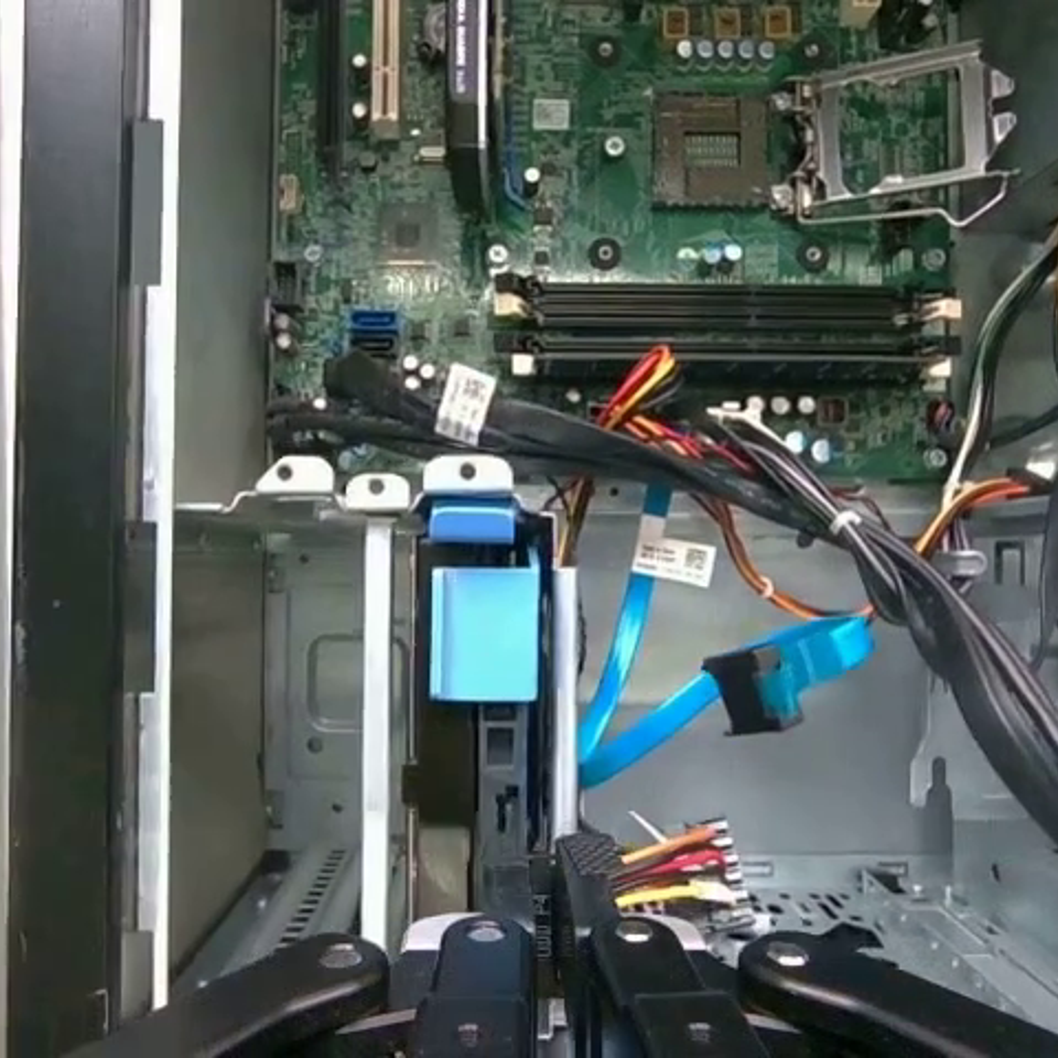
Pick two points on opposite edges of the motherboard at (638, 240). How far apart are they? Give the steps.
Physical size ≈ 24.2 cm
Edge pixels: (276, 240), (951, 240)
Apparent size = 951 - 276 = 675 px
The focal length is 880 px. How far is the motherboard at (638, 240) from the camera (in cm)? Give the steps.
Depth = focal length × physical size / apparent size = 880 × 24.2 / 675 = 31.5 cm
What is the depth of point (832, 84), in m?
0.30
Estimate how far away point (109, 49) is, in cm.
15.8
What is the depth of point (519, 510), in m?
0.17
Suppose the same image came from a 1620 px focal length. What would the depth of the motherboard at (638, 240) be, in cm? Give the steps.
Depth = focal length × physical size / apparent size = 1620 × 24.2 / 675 = 58.1 cm
